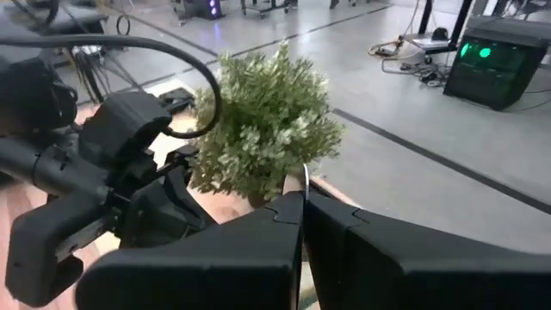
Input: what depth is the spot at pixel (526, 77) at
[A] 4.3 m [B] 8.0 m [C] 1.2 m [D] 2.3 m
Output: [D] 2.3 m
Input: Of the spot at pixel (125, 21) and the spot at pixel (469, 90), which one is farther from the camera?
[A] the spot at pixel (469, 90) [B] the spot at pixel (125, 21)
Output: [B] the spot at pixel (125, 21)
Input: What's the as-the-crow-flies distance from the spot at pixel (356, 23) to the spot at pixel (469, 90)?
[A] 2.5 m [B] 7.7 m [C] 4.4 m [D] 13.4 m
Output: [A] 2.5 m
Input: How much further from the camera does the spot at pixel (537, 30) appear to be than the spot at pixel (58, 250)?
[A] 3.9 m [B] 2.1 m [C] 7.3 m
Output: [B] 2.1 m
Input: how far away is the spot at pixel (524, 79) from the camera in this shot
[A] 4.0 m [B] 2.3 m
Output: [B] 2.3 m
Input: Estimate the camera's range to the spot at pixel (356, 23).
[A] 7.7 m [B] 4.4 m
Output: [B] 4.4 m
